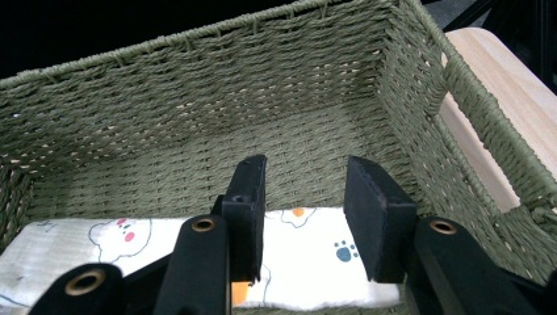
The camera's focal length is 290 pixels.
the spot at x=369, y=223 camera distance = 82 mm.
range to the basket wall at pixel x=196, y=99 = 258 mm.
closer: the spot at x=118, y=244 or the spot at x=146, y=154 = The spot at x=118, y=244.
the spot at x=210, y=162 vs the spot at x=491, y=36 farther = The spot at x=491, y=36.
